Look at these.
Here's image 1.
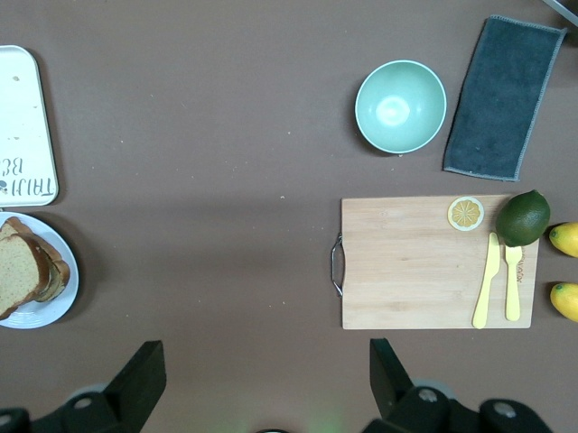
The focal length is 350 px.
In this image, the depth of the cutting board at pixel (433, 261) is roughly 59.9 cm.
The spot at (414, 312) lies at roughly 61.9 cm from the camera.
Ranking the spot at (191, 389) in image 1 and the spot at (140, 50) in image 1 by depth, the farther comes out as the spot at (191, 389) in image 1.
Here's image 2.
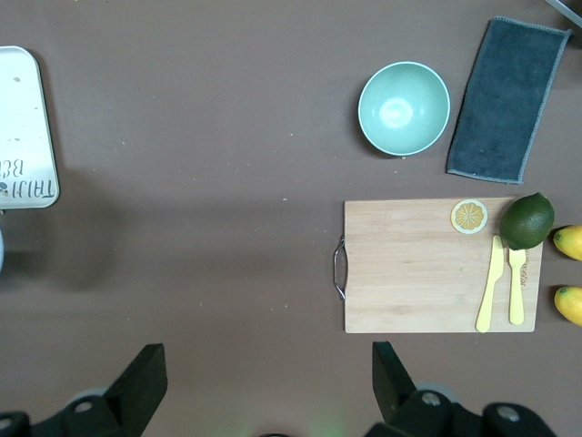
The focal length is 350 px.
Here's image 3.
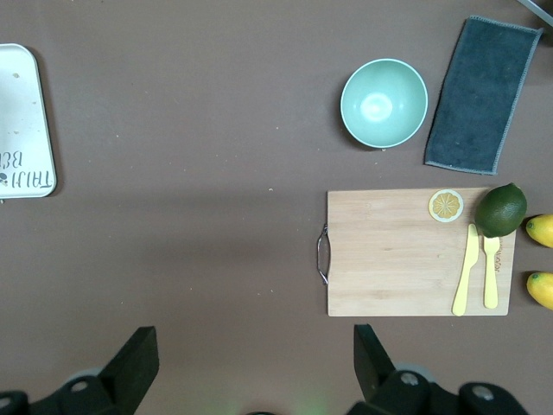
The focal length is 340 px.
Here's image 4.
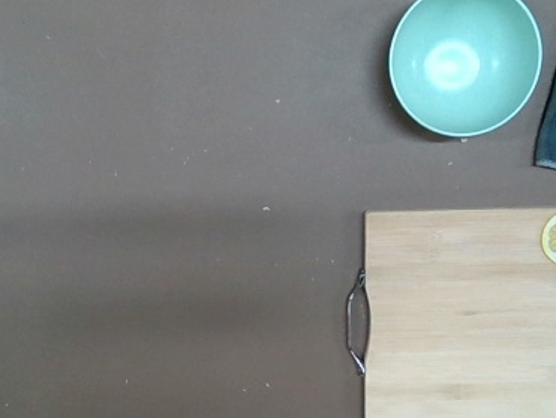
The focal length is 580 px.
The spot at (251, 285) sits 60.7 cm from the camera.
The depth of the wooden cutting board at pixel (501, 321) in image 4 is 59.2 cm.
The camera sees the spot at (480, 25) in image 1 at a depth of 53.7 cm.
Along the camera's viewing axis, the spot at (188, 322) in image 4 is 61.6 cm out.
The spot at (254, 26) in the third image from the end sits 55.2 cm from the camera.
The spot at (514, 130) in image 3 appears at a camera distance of 56.2 cm.
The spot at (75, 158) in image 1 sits 60.6 cm from the camera.
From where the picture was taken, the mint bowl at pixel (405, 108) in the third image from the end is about 55.7 cm away.
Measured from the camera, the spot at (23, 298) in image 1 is 56.4 cm away.
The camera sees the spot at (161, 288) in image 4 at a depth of 61.2 cm.
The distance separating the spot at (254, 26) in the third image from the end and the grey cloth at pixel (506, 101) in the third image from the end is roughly 41.6 cm.
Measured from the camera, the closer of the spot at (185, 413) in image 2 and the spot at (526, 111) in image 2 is the spot at (526, 111) in image 2.
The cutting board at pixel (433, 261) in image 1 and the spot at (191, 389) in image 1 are 51.7 cm apart.
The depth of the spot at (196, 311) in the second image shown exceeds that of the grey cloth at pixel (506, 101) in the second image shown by 9.4 cm.
